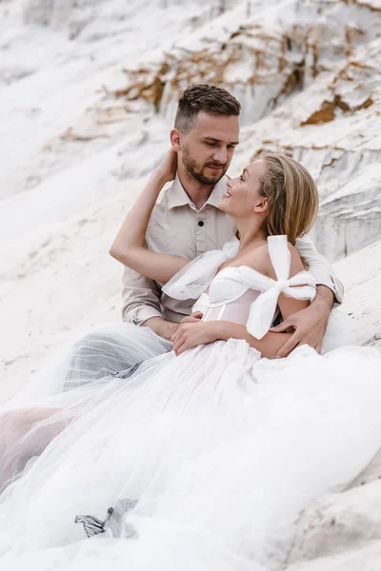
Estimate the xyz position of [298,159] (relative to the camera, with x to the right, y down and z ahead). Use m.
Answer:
(1.15, -1.34, 7.74)

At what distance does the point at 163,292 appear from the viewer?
12.7ft

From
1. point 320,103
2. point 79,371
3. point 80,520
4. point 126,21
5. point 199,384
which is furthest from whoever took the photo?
point 126,21

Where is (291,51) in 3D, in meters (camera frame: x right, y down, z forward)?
(1.51, -3.49, 10.91)

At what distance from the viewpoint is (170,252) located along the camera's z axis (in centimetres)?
390

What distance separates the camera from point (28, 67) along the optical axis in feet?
56.1

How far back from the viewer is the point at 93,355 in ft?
11.1

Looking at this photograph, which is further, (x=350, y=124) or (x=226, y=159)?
(x=350, y=124)

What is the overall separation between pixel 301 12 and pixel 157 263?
342 inches

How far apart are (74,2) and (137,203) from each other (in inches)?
648

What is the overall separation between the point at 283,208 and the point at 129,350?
98cm

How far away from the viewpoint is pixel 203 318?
3326mm

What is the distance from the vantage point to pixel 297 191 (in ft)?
10.9

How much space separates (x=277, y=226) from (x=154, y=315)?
811 millimetres

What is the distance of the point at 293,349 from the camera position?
3.04 meters

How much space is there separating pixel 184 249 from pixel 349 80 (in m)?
6.25

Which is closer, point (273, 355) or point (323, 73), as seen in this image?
point (273, 355)

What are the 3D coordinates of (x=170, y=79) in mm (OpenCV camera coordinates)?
(-331, -3335, 11812)

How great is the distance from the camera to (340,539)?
192 cm

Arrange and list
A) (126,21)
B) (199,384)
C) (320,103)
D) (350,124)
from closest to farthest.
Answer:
(199,384) → (350,124) → (320,103) → (126,21)

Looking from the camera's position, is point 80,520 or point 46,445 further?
point 46,445

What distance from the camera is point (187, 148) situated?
3.87 meters

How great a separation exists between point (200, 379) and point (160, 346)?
747 mm
